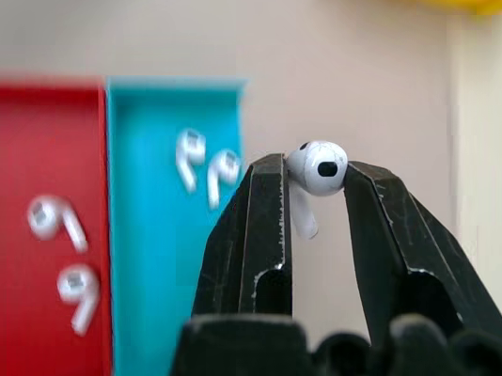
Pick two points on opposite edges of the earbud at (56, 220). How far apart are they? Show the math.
True size ≈ 2.9 cm
Endpoints: (27, 211), (81, 229)
Size in the image = √((81 - 27)² + (229 - 211)²) = 57 px
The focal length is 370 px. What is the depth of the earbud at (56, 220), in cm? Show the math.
Depth = focal length · true size / size in the image = 370 · 2.9 / 57 = 18.8 cm
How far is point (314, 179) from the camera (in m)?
0.098
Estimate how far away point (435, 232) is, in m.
0.067
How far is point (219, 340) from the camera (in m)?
0.045
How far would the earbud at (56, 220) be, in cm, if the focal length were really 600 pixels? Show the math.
Depth = focal length · true size / size in the image = 600 · 2.9 / 57 = 30.5 cm
